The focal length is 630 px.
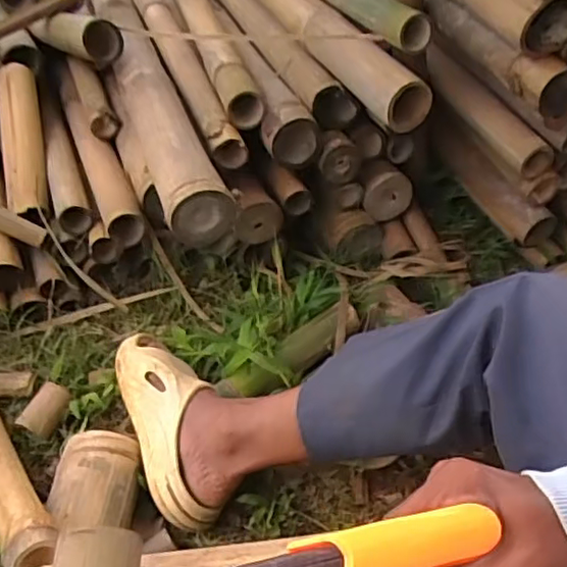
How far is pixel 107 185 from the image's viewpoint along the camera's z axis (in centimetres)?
106.0

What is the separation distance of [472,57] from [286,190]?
1.079 feet

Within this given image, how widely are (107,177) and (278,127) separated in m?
0.313

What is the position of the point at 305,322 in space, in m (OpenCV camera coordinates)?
(0.032, 0.056, 0.892)

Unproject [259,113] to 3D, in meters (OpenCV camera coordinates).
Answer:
(-0.032, -0.244, 0.941)

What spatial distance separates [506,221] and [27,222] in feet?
2.355

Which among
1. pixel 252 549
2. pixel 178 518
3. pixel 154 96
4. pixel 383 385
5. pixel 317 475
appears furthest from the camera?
pixel 154 96

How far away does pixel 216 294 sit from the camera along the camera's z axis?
3.259 ft

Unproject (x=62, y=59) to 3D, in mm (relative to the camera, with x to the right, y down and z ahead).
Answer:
(-411, -417, 1252)

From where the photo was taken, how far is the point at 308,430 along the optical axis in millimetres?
651

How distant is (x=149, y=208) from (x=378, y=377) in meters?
0.498

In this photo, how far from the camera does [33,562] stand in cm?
56.4

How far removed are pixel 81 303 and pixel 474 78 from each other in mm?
670

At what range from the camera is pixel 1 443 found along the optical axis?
728 millimetres

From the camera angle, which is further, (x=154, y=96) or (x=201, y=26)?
(x=201, y=26)

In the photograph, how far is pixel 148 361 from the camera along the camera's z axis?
0.783 meters

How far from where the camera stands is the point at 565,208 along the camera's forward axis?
0.976m

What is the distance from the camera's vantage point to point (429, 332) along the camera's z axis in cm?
60.7

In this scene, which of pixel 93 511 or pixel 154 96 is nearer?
pixel 93 511

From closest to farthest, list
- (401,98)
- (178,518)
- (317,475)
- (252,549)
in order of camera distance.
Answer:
(252,549)
(178,518)
(317,475)
(401,98)

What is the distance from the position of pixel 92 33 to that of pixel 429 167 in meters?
0.578

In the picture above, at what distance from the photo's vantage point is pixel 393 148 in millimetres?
1040

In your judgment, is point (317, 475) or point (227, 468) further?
point (317, 475)
